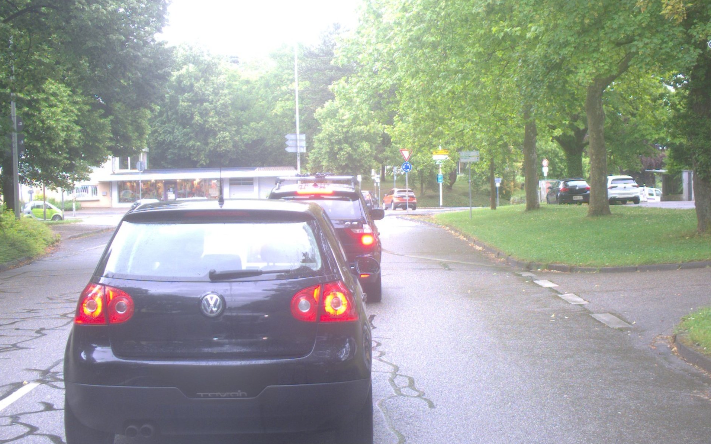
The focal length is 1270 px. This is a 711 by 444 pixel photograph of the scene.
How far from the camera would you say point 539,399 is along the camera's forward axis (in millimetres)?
9427

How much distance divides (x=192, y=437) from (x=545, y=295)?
496 inches

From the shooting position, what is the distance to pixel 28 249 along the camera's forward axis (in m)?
32.0

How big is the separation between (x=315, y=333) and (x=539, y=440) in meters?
2.07

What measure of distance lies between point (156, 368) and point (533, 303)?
36.8 feet

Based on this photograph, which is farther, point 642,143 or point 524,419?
point 642,143

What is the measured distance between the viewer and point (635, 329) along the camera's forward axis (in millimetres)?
14107

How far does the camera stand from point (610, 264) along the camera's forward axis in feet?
76.8

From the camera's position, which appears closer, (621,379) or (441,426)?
(441,426)

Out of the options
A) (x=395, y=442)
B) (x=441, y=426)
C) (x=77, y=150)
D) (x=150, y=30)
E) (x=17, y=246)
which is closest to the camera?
(x=395, y=442)

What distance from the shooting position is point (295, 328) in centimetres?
662

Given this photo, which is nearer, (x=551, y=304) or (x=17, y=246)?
(x=551, y=304)

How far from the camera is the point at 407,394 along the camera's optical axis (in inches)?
382

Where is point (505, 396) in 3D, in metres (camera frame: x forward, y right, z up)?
(9.80, 1.15, -1.33)

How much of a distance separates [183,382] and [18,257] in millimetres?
24070

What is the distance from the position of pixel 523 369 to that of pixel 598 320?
4181 mm

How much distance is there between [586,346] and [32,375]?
5.34m

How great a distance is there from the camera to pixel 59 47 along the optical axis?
35.8m

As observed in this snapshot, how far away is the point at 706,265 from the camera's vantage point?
2216 centimetres

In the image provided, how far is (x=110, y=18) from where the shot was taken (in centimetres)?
2824

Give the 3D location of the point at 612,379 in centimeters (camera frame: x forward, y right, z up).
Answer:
(1069, 216, -131)

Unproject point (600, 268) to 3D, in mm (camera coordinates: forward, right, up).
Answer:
(23579, 4531, -861)

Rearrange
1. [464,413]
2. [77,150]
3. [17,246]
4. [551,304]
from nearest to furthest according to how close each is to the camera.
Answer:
[464,413]
[551,304]
[17,246]
[77,150]
